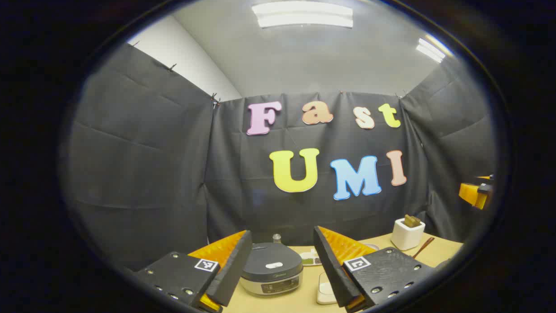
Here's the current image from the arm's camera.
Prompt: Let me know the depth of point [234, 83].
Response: 289.0 cm

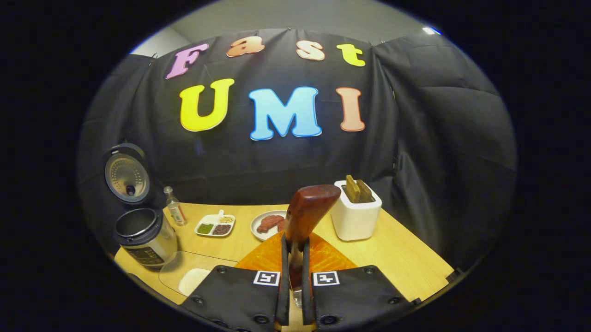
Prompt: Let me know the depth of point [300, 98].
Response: 68.0 cm

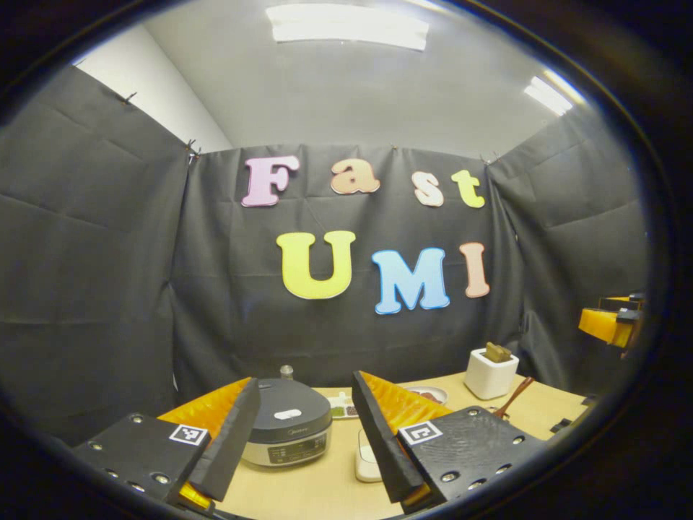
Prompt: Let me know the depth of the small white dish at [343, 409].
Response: 61.2 cm

